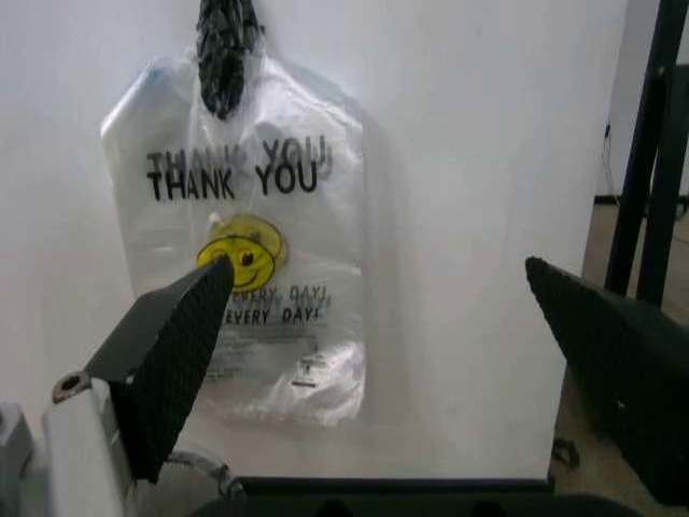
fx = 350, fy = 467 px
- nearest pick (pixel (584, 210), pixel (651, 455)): Pixel (651, 455).
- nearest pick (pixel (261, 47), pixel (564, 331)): Pixel (564, 331).
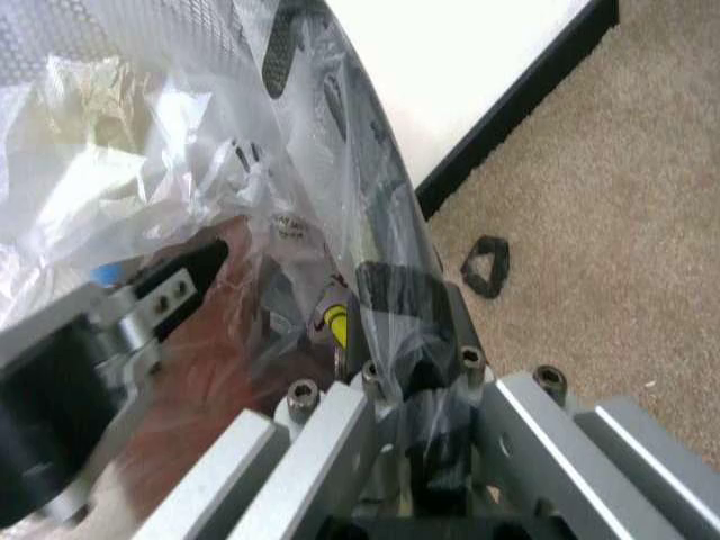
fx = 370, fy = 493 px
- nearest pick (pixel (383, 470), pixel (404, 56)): Pixel (383, 470).
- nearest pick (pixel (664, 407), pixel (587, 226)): Pixel (664, 407).
